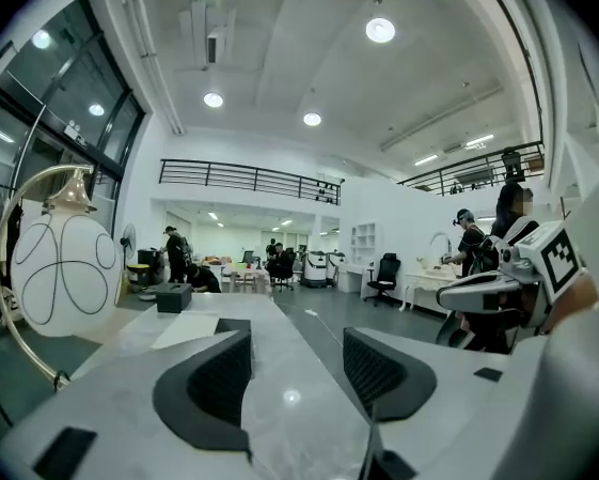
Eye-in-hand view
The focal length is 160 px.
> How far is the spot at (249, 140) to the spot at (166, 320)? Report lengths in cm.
582.0 cm
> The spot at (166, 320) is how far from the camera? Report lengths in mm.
495 mm
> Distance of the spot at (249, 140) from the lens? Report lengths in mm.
4871 mm
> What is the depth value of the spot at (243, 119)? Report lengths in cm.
447.5 cm
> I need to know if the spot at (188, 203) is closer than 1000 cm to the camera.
yes
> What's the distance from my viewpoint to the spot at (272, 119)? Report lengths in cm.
475.5 cm
